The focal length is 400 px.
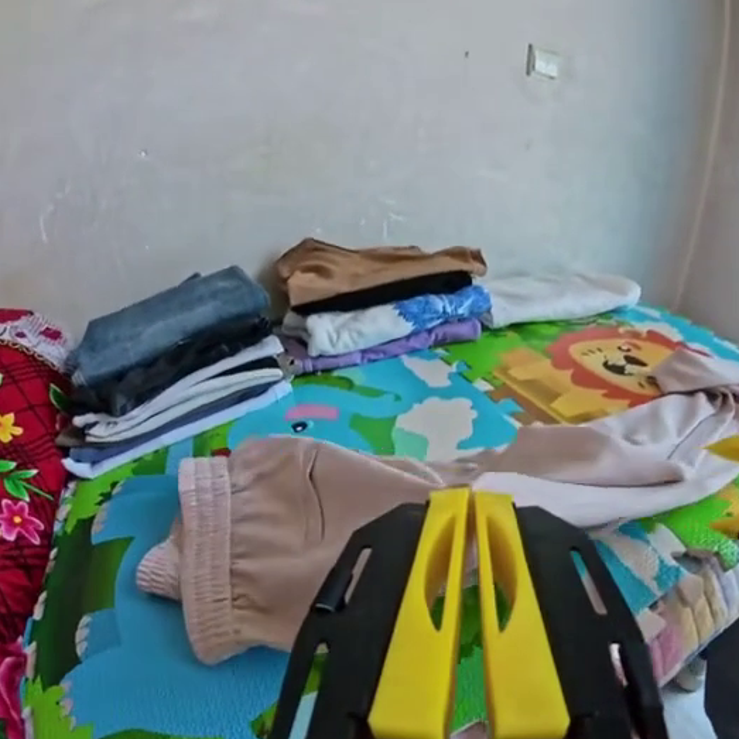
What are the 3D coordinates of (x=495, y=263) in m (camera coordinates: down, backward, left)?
(-0.355, -1.254, -0.385)

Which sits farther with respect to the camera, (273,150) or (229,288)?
(273,150)

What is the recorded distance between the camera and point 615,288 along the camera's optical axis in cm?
97.6

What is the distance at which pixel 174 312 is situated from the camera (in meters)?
0.705

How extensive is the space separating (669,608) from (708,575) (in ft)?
0.246

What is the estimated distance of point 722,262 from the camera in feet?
4.597

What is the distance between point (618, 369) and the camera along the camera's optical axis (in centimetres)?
68.5

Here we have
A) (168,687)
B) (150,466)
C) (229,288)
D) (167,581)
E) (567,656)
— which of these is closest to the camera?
(567,656)

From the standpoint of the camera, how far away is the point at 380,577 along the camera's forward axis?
81 mm

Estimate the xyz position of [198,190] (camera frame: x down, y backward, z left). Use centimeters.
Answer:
(-43.3, -89.9, 41.2)

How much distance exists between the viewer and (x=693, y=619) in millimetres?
258

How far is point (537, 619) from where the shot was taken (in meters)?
0.062

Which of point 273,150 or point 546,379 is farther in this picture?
point 273,150

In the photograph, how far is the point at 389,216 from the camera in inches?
43.05

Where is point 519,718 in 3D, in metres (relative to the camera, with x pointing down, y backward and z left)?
(0.056, -0.044, -0.022)

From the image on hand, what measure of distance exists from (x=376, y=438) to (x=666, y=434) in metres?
0.434

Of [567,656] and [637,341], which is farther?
[637,341]

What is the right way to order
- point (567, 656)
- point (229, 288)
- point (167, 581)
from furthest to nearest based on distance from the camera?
point (229, 288), point (167, 581), point (567, 656)

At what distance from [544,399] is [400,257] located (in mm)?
480

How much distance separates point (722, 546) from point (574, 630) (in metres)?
0.448

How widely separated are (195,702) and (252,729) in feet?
0.206

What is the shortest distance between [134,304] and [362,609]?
3.083 feet

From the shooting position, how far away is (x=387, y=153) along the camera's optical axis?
1.016m
